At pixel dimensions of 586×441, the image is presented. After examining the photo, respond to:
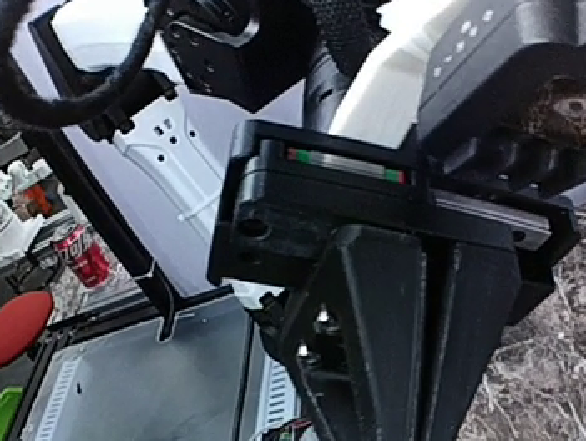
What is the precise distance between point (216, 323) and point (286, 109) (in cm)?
30.3

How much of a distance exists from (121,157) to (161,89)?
253mm

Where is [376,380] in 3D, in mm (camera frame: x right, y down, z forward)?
(18, 34, 118)

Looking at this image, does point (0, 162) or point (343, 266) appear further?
point (0, 162)

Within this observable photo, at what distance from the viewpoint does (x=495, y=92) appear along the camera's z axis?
8.3 centimetres

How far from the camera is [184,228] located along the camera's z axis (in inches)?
29.38

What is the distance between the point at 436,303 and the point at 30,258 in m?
1.235

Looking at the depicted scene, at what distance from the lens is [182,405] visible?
2.124 feet

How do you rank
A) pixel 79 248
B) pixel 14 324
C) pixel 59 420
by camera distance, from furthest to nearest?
pixel 14 324
pixel 79 248
pixel 59 420

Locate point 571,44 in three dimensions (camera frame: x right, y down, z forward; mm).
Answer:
(36, -24, 67)

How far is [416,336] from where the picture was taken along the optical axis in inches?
4.81

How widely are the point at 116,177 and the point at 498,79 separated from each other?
678mm

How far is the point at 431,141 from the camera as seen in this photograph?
105 mm

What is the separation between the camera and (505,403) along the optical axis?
47.3 centimetres

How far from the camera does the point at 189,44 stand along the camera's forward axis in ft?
0.783

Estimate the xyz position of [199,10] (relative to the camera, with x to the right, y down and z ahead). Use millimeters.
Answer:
(-39, -87, 226)

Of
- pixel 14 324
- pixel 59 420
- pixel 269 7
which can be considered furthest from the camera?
pixel 14 324

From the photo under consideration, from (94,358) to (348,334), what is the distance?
767mm

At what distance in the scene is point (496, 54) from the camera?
0.076 m

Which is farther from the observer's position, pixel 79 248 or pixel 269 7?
pixel 79 248

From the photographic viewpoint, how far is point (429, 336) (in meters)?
0.128

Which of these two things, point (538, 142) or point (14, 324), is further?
point (14, 324)

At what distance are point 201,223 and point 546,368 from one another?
1.111 ft
